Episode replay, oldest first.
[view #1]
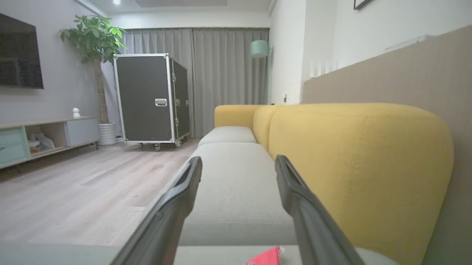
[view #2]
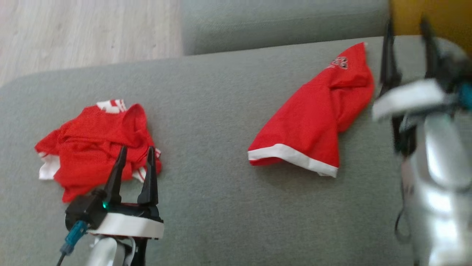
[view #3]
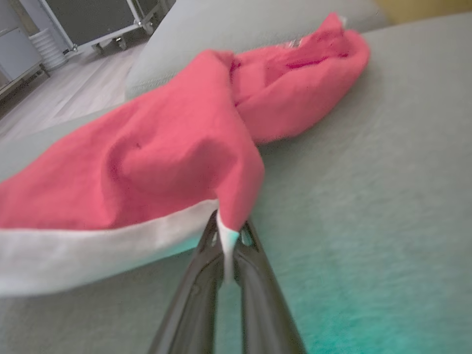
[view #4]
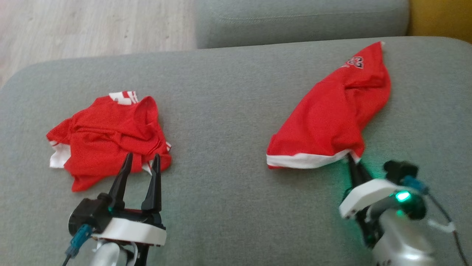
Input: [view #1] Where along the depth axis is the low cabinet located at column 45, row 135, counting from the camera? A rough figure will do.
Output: about 2.1 meters
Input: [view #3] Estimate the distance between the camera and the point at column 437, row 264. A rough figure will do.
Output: about 0.1 meters
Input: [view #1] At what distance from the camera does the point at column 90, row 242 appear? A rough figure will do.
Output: about 0.9 meters
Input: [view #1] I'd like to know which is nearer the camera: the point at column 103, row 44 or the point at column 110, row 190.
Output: the point at column 110, row 190
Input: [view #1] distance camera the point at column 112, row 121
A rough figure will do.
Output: about 3.1 meters
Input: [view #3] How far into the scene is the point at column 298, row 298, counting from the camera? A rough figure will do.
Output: about 0.1 meters
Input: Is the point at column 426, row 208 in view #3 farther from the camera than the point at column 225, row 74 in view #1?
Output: no
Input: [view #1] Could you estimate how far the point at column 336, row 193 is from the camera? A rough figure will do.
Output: about 0.5 meters
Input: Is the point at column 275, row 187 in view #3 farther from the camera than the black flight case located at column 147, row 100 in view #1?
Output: no
